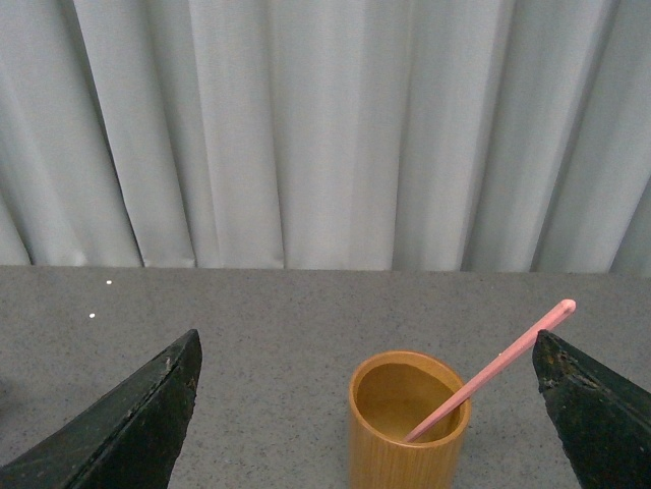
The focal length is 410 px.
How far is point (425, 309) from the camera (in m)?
0.55
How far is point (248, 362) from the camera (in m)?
0.47
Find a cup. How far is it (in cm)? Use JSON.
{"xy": [397, 387], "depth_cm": 32.3}
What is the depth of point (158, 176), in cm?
55.1
